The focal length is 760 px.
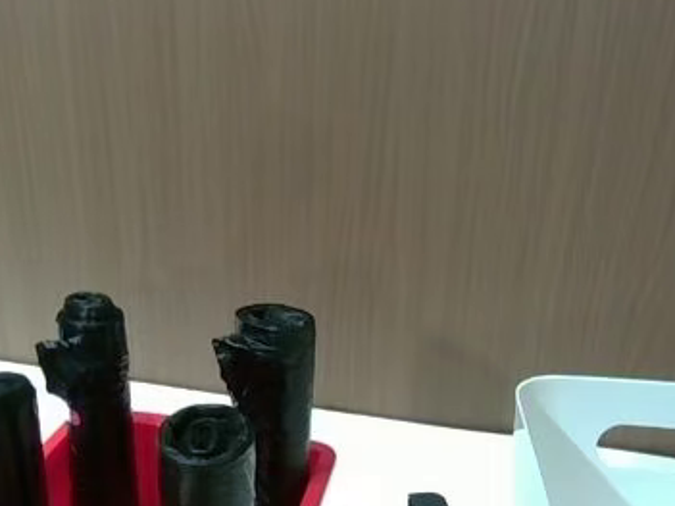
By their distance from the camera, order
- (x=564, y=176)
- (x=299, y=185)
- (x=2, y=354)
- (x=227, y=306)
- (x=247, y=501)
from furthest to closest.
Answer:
(x=2, y=354)
(x=227, y=306)
(x=299, y=185)
(x=564, y=176)
(x=247, y=501)

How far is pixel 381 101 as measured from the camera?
567 mm

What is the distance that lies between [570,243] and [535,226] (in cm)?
2.7

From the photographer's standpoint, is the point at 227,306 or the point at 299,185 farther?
the point at 227,306

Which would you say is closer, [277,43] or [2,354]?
[277,43]

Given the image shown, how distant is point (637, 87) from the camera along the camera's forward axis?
1.750ft

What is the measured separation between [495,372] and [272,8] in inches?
12.87

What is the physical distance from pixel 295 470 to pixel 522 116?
293 mm

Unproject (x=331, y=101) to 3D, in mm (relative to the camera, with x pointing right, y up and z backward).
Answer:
(-6, 112, -573)

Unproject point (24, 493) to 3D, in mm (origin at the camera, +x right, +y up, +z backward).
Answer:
(-147, -113, -335)

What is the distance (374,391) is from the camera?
25.20 inches

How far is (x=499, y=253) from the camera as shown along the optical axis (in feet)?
1.919

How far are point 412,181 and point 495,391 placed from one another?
0.182m

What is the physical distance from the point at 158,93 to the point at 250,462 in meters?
0.376

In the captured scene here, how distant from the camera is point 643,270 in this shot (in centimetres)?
57.0

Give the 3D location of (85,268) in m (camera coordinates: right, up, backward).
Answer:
(-0.225, -0.013, -0.656)

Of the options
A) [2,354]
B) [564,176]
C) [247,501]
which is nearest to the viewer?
[247,501]

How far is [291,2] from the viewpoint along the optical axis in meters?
0.557

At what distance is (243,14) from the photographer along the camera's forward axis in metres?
0.565

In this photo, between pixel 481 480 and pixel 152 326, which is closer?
pixel 481 480

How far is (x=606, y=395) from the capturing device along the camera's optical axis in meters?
0.471

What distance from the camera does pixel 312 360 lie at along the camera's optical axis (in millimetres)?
420

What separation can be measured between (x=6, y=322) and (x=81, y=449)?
29.5 centimetres
